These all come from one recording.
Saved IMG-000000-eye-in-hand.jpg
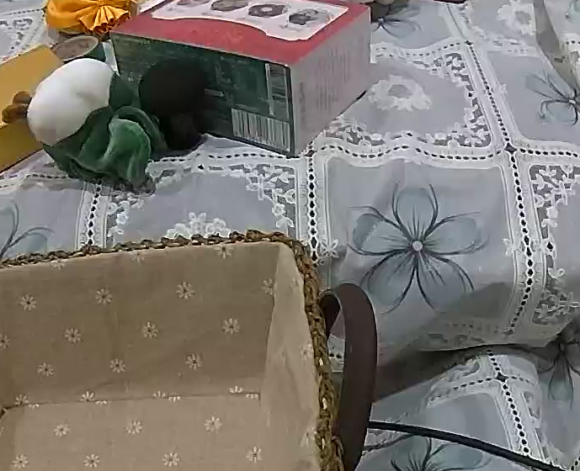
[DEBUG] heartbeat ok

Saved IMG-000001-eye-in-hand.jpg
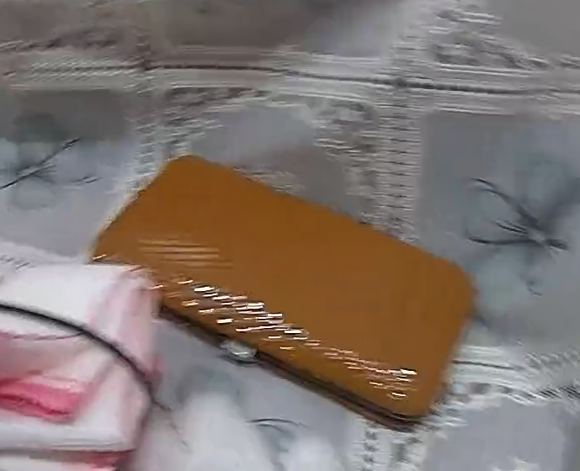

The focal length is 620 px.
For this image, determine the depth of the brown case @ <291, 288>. 24.3 centimetres
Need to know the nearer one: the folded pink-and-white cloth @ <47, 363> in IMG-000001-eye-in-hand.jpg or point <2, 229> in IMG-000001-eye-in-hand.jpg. the folded pink-and-white cloth @ <47, 363> in IMG-000001-eye-in-hand.jpg
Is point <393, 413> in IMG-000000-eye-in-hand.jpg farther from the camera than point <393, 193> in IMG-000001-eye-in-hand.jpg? yes
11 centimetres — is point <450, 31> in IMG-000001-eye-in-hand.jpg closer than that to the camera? no
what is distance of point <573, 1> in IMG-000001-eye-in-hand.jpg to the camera 20.4 centimetres
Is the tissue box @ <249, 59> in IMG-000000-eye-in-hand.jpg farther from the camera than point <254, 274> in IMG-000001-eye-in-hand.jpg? yes
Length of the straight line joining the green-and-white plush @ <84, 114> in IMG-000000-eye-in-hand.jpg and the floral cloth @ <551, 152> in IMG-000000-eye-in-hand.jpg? 27.1 centimetres
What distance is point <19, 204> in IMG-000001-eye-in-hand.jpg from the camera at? 28.0 centimetres
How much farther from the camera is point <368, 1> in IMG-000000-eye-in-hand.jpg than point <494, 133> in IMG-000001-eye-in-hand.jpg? 25.4 centimetres
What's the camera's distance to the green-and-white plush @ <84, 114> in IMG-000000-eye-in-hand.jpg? 32.7 centimetres
